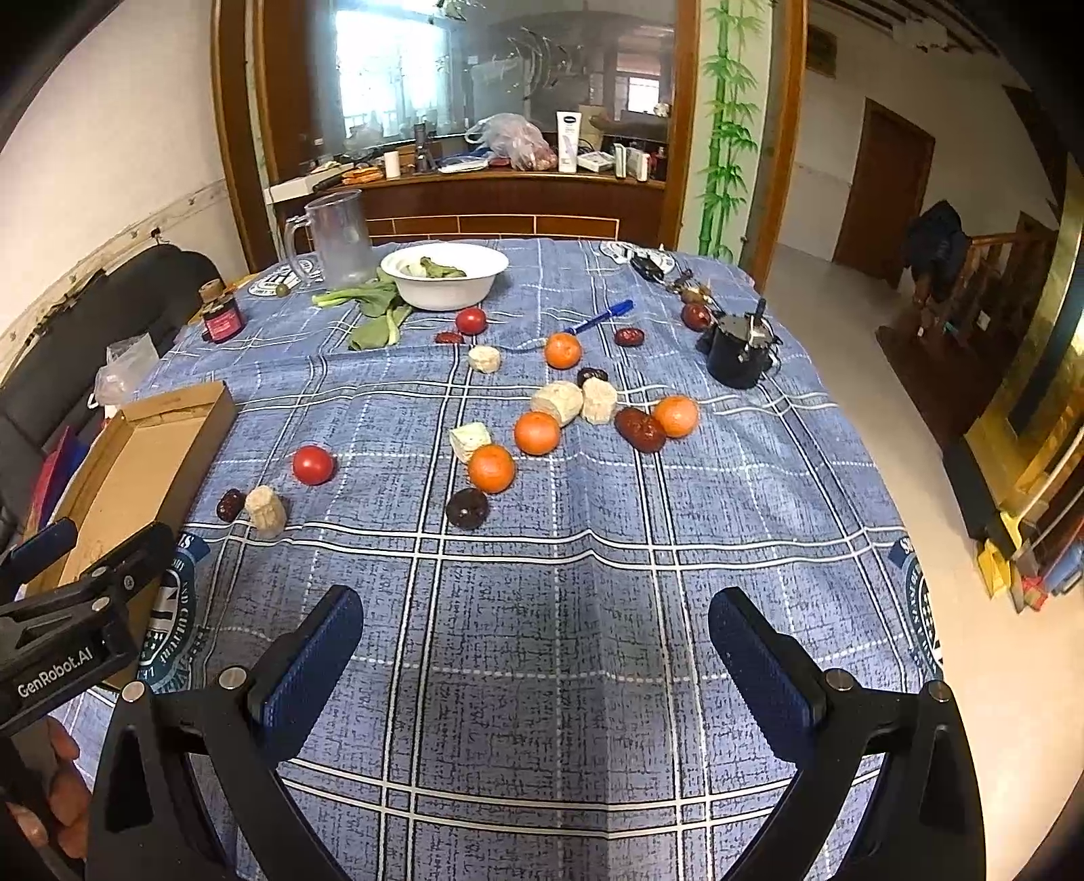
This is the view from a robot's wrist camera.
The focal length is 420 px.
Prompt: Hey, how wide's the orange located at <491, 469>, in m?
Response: 0.032 m

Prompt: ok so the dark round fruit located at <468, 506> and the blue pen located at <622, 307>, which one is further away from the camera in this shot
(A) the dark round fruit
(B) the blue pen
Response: B

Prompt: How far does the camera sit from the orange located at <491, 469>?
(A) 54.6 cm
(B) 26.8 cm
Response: B

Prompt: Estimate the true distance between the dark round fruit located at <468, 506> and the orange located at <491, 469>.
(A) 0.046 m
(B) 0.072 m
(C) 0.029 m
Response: C

